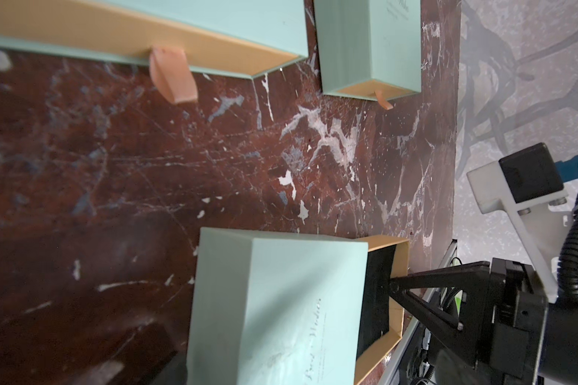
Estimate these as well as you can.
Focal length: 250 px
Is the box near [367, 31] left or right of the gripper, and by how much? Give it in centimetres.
3.1 cm to the right
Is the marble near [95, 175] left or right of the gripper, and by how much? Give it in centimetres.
6.8 cm to the left
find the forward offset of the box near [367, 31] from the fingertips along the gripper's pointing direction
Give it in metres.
0.103 m
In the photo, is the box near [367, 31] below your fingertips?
no
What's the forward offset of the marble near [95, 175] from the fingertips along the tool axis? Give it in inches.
0.6 in
